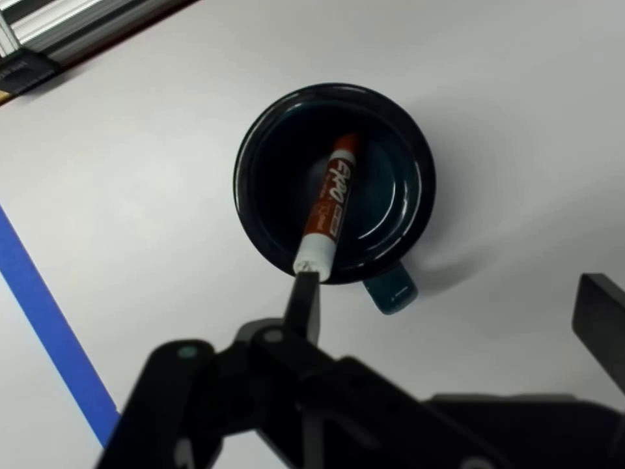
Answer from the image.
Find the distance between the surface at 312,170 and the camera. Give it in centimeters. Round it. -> 32 centimeters
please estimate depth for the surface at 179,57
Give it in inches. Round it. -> 13 inches
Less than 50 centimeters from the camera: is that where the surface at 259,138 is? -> yes
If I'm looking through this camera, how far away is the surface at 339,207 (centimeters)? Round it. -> 26 centimeters
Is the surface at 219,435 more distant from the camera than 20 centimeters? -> no
